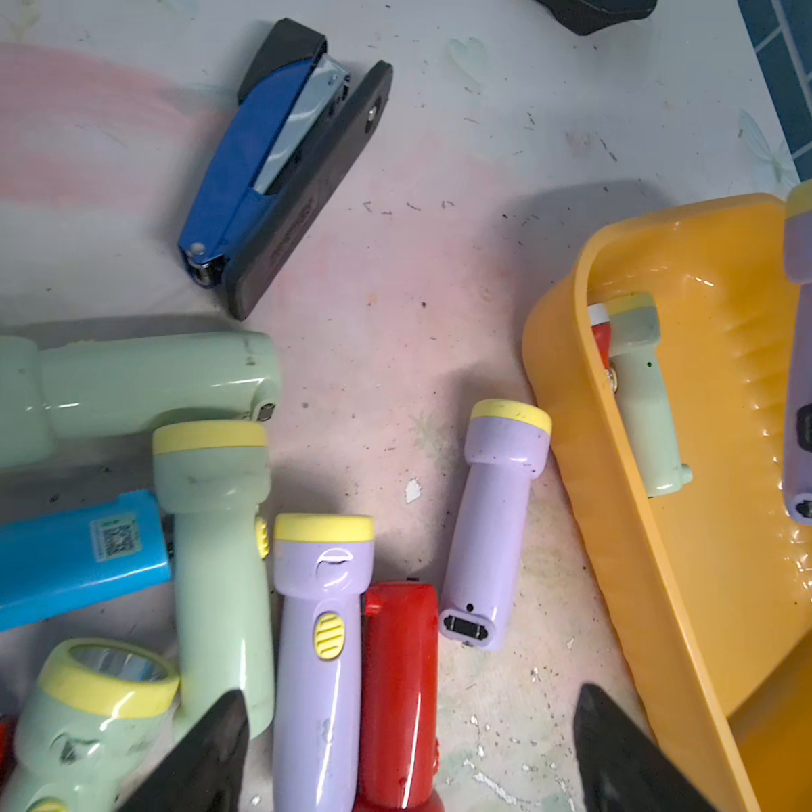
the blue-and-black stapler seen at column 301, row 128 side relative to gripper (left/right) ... left
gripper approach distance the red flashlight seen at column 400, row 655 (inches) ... 3
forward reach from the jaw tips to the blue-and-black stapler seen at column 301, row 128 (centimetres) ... 21
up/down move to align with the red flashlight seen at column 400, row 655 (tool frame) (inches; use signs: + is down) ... 4
